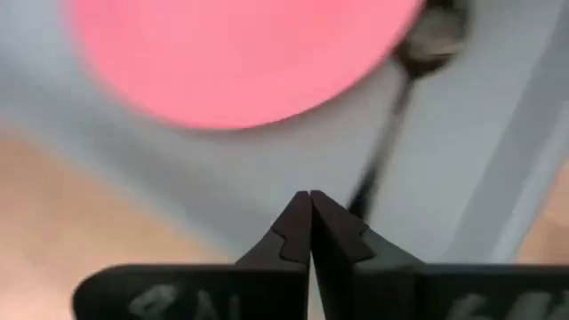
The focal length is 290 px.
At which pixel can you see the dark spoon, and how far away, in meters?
[390, 124], 0.173 meters

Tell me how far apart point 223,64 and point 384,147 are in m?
0.12

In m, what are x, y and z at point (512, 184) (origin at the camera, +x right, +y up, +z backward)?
(0.126, -0.013, -0.158)

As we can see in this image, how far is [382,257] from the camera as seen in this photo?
0.06 m

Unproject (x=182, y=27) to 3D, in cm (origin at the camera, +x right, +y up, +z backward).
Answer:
(-7.3, 9.5, -20.4)

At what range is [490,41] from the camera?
169mm

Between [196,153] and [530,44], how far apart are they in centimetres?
21.1

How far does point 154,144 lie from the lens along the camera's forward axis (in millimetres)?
197

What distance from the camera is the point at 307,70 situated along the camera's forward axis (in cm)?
17.1

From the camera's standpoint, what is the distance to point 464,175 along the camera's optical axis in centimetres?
16.2

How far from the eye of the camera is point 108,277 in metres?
0.03

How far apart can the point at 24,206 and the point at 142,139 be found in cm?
10.5

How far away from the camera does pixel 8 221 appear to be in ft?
0.69

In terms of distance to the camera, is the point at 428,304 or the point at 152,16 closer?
the point at 428,304

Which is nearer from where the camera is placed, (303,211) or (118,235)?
(303,211)

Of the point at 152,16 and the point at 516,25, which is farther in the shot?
the point at 152,16

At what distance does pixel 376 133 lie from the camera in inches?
6.82
